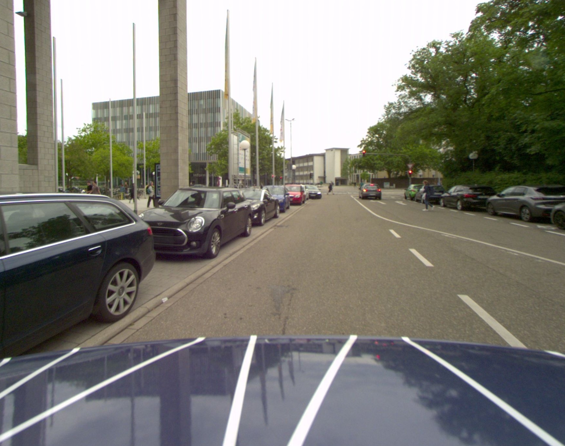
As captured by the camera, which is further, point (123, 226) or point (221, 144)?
point (221, 144)

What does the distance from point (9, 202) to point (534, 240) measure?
40.8 feet

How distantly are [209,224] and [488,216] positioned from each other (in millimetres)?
14876

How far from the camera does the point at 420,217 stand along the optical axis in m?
14.5

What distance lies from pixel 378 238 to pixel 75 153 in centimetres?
3237

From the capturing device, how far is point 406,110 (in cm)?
3086

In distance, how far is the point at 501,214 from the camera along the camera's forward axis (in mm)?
14358

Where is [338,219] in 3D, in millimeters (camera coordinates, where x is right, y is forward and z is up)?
(2468, 13930, 215)

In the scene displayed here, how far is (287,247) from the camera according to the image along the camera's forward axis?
8.04 m

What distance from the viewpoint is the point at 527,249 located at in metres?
7.96

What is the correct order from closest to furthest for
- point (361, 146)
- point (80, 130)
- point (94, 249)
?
point (94, 249) → point (80, 130) → point (361, 146)

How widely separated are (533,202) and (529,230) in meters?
1.87

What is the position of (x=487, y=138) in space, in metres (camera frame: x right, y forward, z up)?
(14.92, 22.85, 6.33)

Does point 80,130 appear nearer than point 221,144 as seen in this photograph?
No

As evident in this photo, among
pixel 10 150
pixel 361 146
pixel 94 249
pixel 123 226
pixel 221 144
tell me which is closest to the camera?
pixel 94 249

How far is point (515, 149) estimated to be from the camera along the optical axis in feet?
57.5

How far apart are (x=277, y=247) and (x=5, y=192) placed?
18.9 ft

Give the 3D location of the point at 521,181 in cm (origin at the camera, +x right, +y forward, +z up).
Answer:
(1331, 1796, 248)

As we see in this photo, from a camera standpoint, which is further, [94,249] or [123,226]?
[123,226]

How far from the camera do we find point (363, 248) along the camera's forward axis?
796 centimetres

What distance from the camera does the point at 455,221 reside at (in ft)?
44.0

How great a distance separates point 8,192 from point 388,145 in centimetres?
7363

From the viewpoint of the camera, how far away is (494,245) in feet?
27.7
